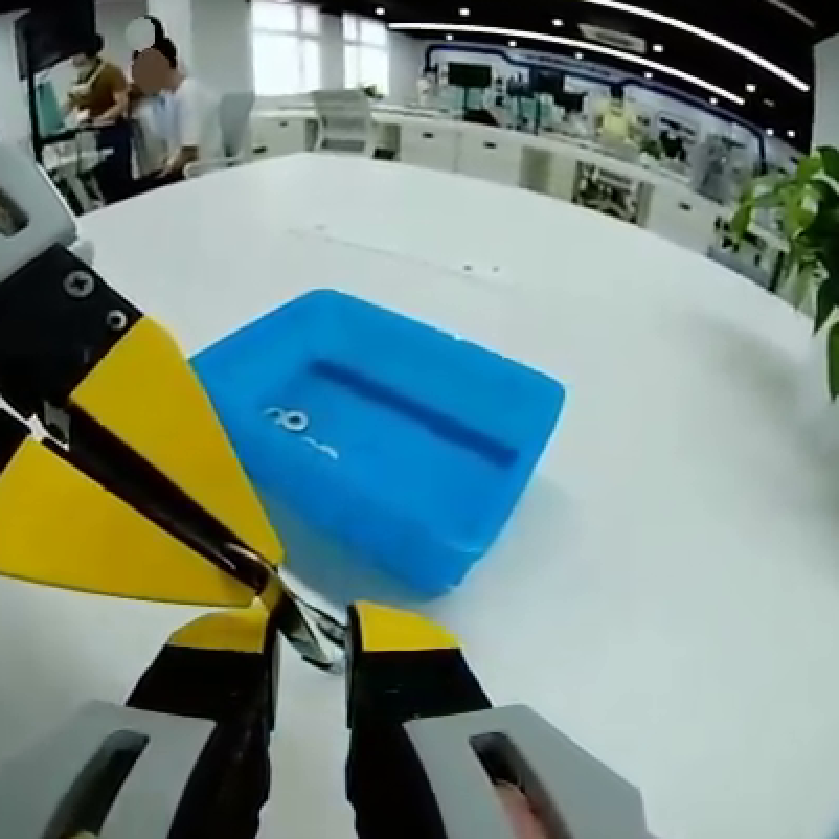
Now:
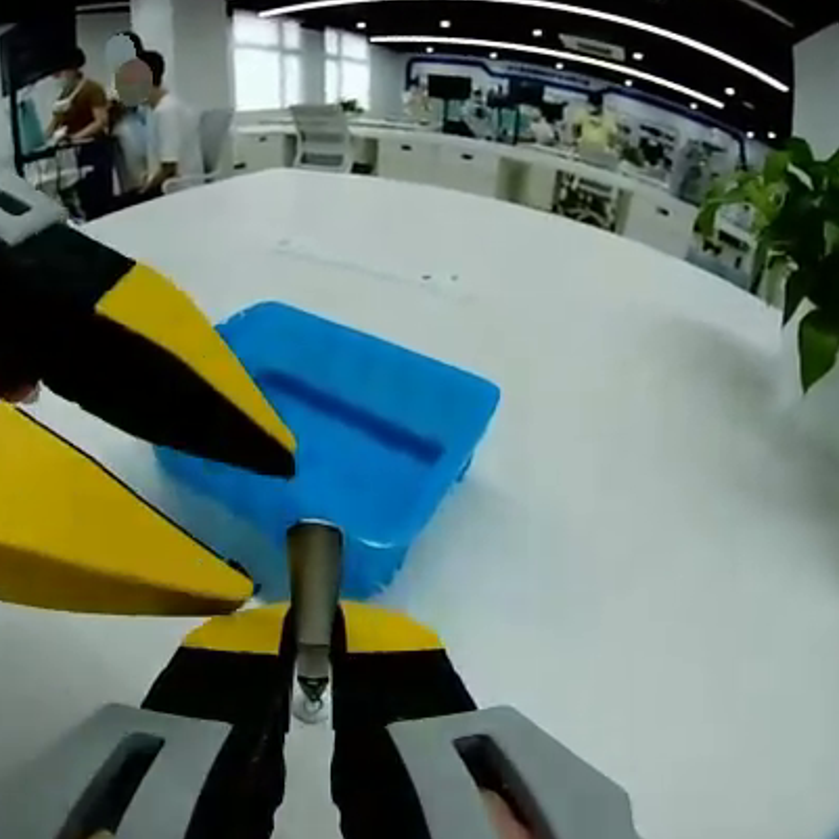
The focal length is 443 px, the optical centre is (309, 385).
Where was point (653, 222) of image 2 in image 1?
[675, 217]
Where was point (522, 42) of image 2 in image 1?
[542, 32]
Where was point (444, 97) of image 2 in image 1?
[464, 84]
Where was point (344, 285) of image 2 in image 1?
[385, 272]
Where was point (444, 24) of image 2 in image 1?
[463, 12]
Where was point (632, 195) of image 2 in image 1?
[654, 189]
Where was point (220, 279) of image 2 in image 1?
[255, 265]
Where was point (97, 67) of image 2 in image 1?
[116, 51]
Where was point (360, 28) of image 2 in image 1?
[379, 14]
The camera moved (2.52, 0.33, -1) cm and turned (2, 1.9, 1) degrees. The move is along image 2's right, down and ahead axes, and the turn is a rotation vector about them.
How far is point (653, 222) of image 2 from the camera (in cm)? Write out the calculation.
Same point in image 1: (675, 217)
Lens distortion: too large to triangulate
Estimated depth ≈ 167.3 cm
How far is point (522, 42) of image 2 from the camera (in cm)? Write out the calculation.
Same point in image 1: (542, 32)
Lens distortion: too large to triangulate
Estimated depth ≈ 373.4 cm
